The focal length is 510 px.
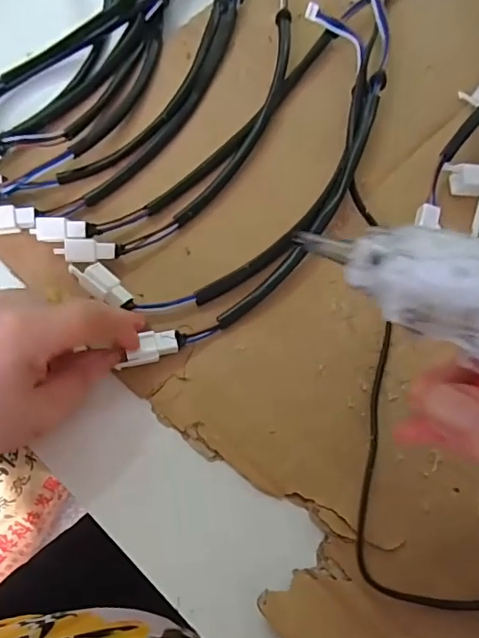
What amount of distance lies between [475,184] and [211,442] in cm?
23.0

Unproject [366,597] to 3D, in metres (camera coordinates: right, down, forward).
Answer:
(0.065, 0.142, 0.248)

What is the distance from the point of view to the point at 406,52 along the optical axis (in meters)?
0.434

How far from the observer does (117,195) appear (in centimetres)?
35.5

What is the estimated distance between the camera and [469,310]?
159mm

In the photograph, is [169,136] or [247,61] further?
[247,61]

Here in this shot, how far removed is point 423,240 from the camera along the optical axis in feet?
0.545

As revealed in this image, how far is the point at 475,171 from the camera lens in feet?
1.175

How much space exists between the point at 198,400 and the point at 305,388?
0.061 m

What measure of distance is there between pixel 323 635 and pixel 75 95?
385mm

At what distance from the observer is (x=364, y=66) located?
0.396 metres

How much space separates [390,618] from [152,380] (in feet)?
0.586

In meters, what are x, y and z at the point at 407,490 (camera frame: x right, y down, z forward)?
(0.090, 0.095, 0.278)

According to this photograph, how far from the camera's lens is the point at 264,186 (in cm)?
35.7

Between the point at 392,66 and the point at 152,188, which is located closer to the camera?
the point at 152,188

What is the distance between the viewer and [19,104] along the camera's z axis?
1.268 ft

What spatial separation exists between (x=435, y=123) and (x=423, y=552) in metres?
0.286

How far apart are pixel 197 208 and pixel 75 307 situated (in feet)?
0.431

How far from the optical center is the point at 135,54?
410 mm

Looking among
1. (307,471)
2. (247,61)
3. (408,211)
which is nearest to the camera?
(307,471)

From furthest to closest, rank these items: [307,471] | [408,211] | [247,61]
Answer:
[247,61]
[408,211]
[307,471]

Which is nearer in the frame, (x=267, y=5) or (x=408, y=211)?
(x=408, y=211)

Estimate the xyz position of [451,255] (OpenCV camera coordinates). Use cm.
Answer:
(5.9, -1.6, 16.0)
